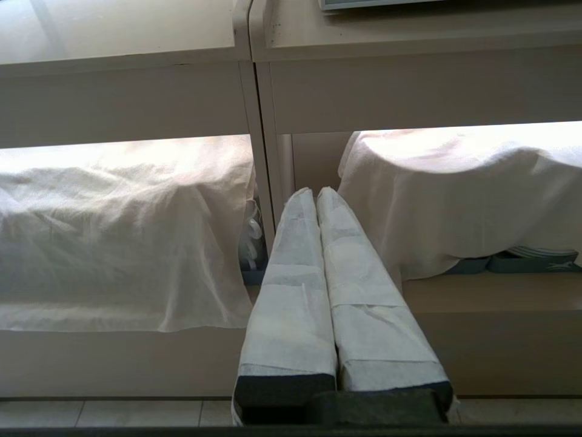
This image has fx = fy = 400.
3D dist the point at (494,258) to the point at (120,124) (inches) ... 28.0
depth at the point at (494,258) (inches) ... 31.2
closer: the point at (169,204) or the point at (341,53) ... point at (341,53)
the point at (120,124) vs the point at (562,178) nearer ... point at (120,124)
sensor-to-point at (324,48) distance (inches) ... 16.5
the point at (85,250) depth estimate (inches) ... 29.6
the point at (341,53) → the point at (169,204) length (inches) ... 16.8
